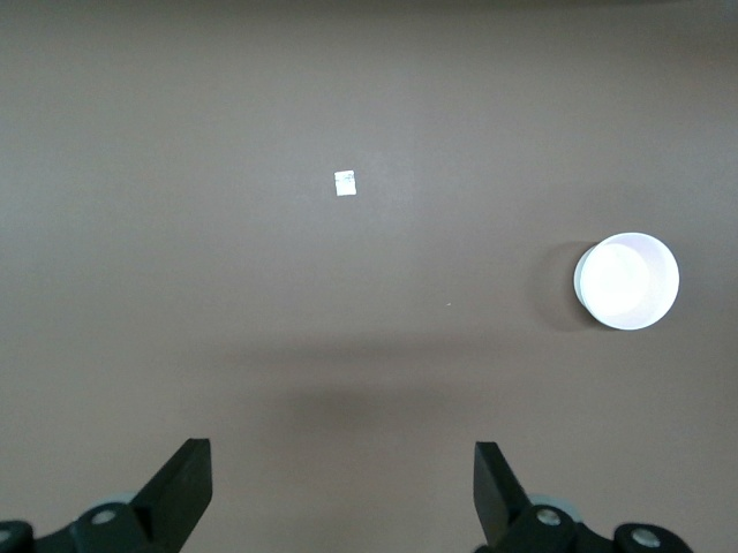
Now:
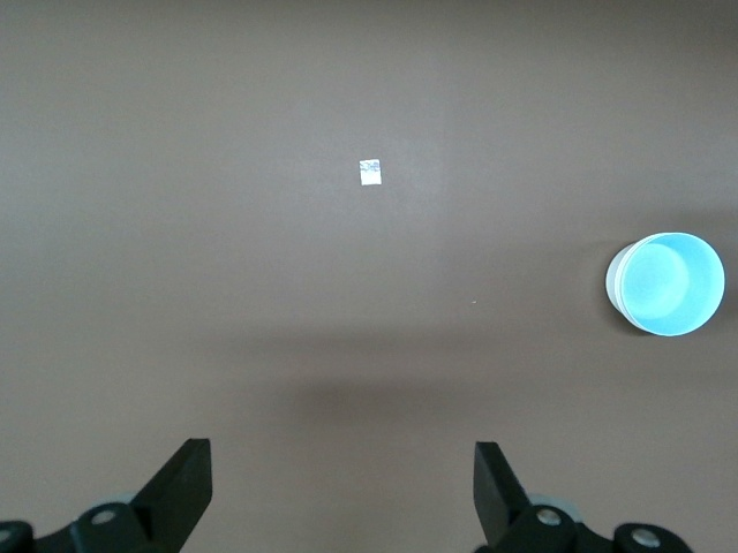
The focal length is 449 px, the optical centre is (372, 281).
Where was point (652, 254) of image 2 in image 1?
[614, 253]
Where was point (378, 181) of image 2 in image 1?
[353, 191]
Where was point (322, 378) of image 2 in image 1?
[305, 382]
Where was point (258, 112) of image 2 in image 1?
[237, 129]
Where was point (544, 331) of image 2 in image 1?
[516, 329]
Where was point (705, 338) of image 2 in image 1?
[664, 330]
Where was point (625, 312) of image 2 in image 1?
[592, 310]
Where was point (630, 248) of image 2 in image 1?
[594, 248]
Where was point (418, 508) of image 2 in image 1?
[401, 504]
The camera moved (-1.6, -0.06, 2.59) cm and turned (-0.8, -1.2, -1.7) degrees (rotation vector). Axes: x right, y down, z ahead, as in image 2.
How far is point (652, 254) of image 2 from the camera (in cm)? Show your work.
In image 1: (614, 253)
Lens distortion: small
With the camera's turn undone = (614, 253) rotated by (0.8, 1.2, 1.7) degrees = (627, 254)
Shift in x = 627 - 652 = -25 px
Pixels from centre = 627 - 372 = 255 px
Depth = (focal length × move right - pixels from centre × move ahead) / shift = (449 × (-1.6) - 255 × 2.59) / (-25) = (-718.4 - 660.45) / (-25) = -1378.85 / (-25) = 55.2 cm
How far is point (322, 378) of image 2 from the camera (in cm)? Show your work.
In image 1: (305, 382)
Lens distortion: small
With the camera's turn undone = (305, 382) rotated by (0.8, 1.2, 1.7) degrees = (312, 373)
Shift in x = 312 - 322 = -10 px
Pixels from centre = 312 - 372 = -60 px
Depth = (focal length × move right - pixels from centre × move ahead) / shift = (449 × (-1.6) - (-60) × 2.59) / (-10) = (-718.4 - (-155.4)) / (-10) = -563 / (-10) = 56.3 cm
